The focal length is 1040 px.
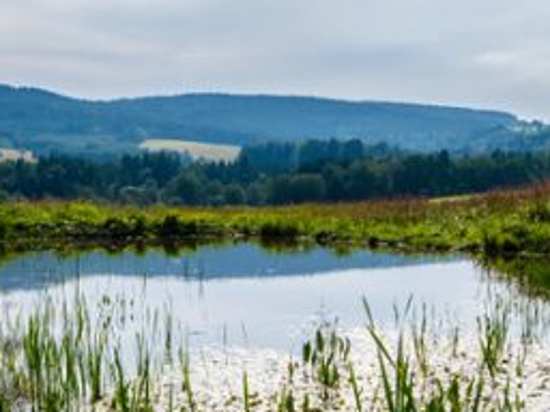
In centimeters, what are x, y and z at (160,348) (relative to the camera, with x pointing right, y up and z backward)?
(-133, -165, -1190)

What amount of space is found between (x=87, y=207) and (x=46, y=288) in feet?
64.9

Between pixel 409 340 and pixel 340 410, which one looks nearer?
pixel 340 410

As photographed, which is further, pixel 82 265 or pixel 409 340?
pixel 82 265

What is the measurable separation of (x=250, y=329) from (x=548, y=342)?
144 inches

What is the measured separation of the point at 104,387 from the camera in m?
9.70

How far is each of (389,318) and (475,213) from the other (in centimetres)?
2253

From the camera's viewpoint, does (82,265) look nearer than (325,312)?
No

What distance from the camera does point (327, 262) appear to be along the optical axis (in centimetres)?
2509

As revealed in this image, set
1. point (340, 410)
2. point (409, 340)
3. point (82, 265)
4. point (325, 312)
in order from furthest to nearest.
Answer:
point (82, 265)
point (325, 312)
point (409, 340)
point (340, 410)

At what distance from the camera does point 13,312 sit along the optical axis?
48.1 ft

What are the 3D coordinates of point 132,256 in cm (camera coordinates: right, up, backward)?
(-361, -127, -2597)

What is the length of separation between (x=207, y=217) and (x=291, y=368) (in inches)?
1088

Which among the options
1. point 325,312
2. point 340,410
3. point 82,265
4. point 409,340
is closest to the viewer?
point 340,410

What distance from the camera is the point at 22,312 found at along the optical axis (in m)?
14.7

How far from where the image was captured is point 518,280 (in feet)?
65.9

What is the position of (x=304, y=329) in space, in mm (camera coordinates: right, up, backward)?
(359, -1640, -13922)

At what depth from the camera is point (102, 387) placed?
9.74 meters

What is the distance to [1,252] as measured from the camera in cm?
2659

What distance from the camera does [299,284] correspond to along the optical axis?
2002cm

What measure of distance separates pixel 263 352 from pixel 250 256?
14787mm

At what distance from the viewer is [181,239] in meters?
33.2

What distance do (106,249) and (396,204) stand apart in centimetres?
1793
